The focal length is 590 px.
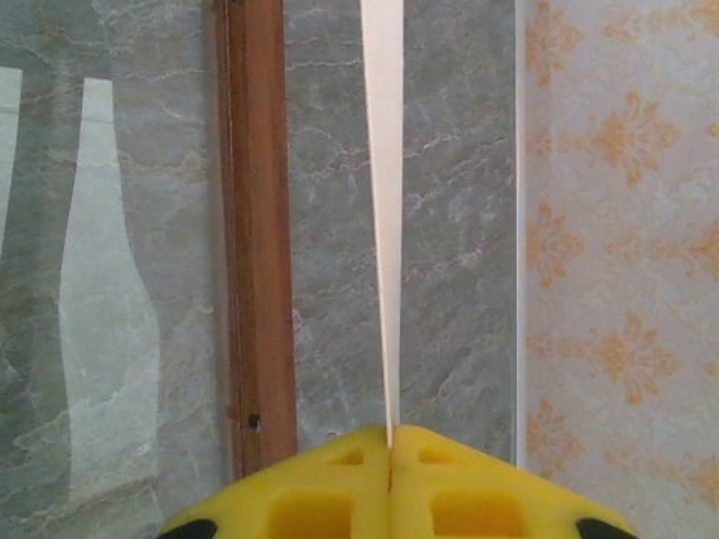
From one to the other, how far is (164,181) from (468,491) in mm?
143

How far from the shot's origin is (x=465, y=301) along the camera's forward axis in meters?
0.298

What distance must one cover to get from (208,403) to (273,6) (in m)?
0.133

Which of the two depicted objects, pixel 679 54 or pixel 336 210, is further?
pixel 679 54

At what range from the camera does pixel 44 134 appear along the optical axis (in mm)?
158

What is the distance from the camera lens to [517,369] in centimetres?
34.4

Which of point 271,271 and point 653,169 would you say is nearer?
point 271,271

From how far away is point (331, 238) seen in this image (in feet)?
0.761

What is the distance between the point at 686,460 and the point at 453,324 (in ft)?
0.639

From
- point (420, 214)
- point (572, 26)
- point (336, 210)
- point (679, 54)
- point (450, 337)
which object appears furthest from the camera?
point (572, 26)

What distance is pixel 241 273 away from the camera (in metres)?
0.197

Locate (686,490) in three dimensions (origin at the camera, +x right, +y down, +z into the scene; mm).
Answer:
(205, 138, 361)

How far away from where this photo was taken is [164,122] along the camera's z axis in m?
0.180

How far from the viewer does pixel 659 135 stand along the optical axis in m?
0.351

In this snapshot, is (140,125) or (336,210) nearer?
(140,125)

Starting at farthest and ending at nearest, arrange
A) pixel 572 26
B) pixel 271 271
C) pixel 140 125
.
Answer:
pixel 572 26, pixel 271 271, pixel 140 125

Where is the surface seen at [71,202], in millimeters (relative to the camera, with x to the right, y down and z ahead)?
(-79, -19, 164)

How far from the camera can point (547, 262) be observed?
0.414 m

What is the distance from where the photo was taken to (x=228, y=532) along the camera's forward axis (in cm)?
6.4

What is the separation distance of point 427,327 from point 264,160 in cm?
12.4

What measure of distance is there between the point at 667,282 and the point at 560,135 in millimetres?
122

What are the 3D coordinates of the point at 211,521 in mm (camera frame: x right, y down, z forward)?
(-16, 27, 66)

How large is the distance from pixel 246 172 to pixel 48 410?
0.088 m
